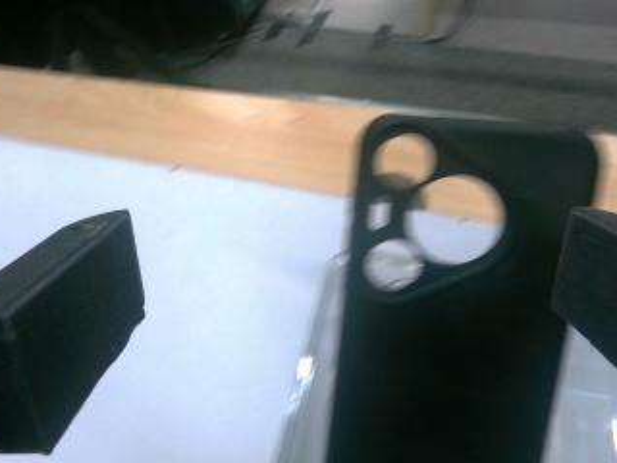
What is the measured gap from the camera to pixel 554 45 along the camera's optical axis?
1325 millimetres

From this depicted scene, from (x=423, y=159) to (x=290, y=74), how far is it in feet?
4.16

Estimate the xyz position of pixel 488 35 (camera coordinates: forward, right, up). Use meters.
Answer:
(1.395, 0.609, 0.662)

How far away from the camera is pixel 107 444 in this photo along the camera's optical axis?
21.3 cm

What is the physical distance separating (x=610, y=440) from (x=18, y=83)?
0.57 m

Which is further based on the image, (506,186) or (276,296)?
(276,296)

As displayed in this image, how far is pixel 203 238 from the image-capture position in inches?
10.66

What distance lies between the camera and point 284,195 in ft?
0.91

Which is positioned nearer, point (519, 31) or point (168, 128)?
point (168, 128)

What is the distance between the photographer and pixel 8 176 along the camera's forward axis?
1.094 feet

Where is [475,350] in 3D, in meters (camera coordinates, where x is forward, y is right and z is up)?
(0.141, 0.057, -0.040)

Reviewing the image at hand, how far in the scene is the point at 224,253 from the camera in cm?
26.2

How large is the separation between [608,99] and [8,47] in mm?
1755

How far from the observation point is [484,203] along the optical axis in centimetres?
26.3

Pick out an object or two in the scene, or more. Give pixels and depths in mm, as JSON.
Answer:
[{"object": "black phone case", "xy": [459, 367], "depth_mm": 143}]

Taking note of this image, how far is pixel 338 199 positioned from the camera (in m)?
0.27

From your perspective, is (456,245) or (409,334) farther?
(456,245)

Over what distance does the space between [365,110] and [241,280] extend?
0.18 metres
